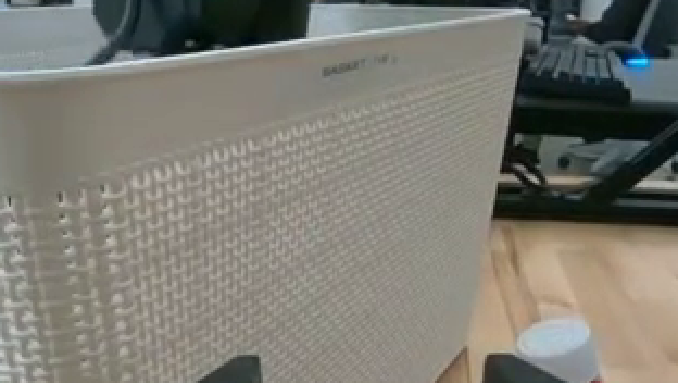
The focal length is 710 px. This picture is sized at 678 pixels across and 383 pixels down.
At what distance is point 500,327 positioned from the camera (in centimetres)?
51.4

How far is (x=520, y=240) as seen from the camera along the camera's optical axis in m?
0.686

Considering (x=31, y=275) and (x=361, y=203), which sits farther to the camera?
(x=361, y=203)

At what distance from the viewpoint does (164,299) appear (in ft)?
0.633

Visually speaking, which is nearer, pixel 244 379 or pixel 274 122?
pixel 244 379

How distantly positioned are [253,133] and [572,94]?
0.970m

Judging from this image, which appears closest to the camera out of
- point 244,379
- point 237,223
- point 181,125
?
point 244,379

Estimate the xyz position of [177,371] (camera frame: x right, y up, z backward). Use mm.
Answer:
(-48, -53, -202)

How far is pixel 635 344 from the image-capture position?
1.610ft

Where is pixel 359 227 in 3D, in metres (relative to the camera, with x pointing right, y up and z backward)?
(0.008, -0.015, -0.287)

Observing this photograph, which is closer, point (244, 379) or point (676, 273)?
point (244, 379)

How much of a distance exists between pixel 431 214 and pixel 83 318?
8.27 inches

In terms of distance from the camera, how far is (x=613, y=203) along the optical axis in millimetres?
744

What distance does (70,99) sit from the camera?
0.153 m

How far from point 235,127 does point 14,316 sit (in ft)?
0.256

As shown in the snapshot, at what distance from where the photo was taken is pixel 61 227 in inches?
6.36

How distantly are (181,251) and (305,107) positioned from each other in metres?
0.064

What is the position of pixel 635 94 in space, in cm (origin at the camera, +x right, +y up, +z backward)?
(44.8, 14.4, -109.8)

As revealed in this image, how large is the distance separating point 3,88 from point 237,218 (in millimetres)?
83

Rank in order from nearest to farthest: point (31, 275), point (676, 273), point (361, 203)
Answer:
point (31, 275) < point (361, 203) < point (676, 273)

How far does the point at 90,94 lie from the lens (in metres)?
0.156

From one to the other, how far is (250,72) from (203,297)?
67 millimetres

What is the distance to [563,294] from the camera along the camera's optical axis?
571 mm
